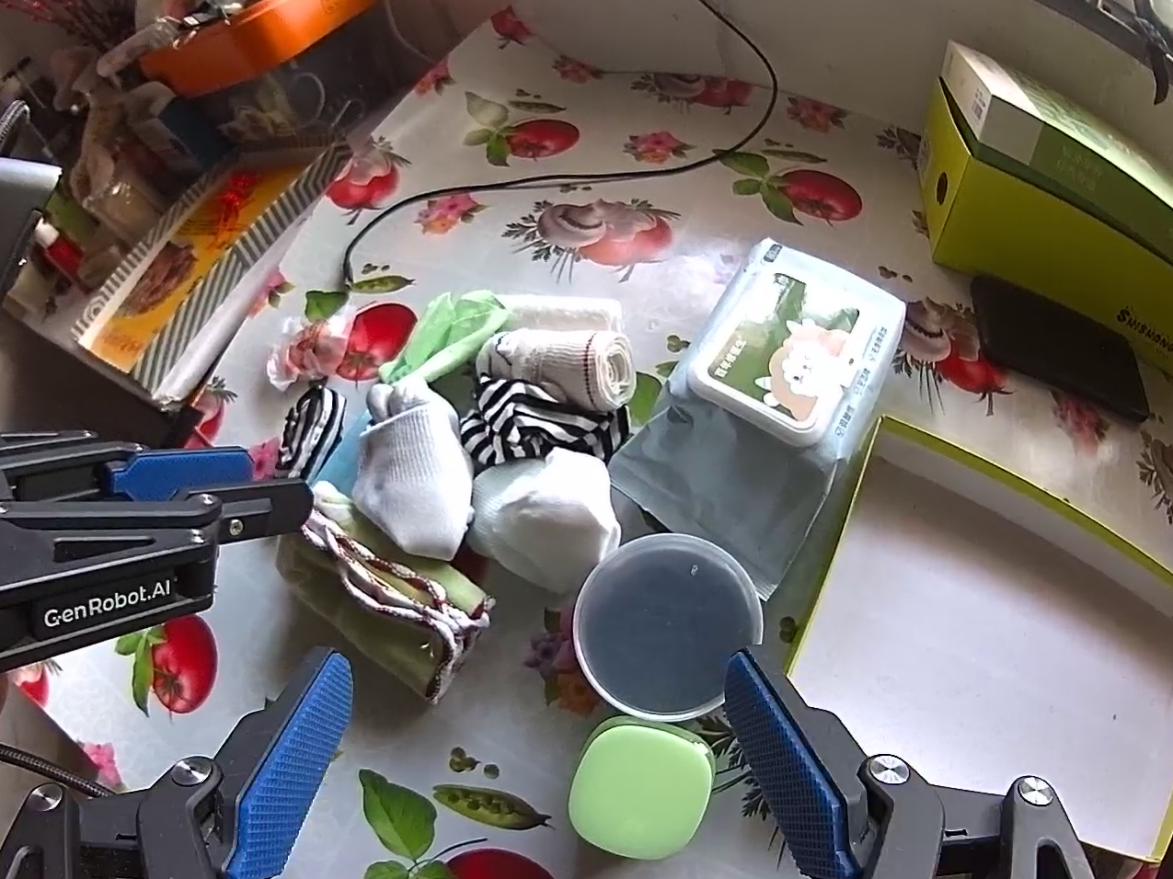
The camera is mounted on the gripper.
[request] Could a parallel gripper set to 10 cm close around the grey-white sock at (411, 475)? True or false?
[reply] true
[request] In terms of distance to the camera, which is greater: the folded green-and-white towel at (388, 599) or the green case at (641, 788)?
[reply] I think the folded green-and-white towel.
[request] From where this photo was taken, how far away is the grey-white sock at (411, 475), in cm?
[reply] Depth: 24.9 cm.
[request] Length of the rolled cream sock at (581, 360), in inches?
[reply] That's around 3.3 in.
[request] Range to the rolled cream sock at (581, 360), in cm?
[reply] It's 26.2 cm away.
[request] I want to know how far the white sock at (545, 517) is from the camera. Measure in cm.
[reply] Around 23.4 cm.
